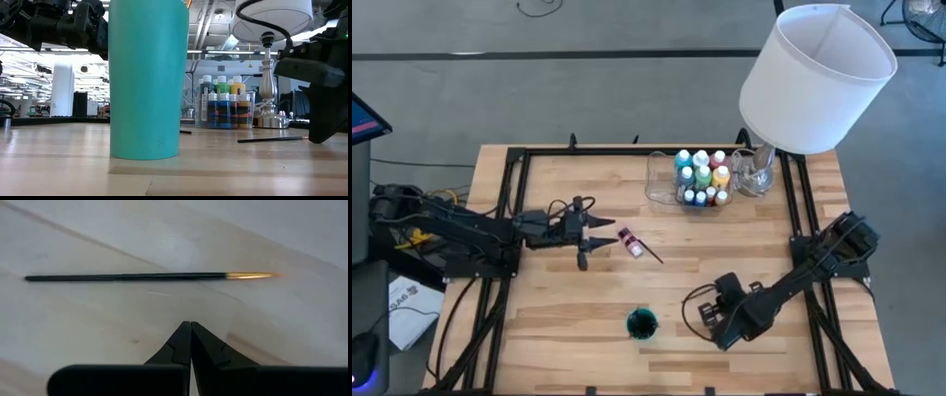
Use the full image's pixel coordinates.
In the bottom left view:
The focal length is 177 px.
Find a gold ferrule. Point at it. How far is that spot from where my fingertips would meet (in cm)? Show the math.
Where the fingertips would meet: at (191, 329), depth ≈ 10.9 cm
Gold ferrule: at (244, 275), depth ≈ 9.8 cm
Ahead = object depth − fingertip depth = 9.8 − 10.9 = -1.1 cm
Right of the fingertips ≈ 2.9 cm
Down from the fingertips ≈ -3.2 cm
Total distance = √(ahead² + right² + down²) = √((-1.1)² + 2.9² + (-3.2)²) = 4.5 cm
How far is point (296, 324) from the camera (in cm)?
9.8
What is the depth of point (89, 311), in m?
0.096
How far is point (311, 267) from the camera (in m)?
0.100
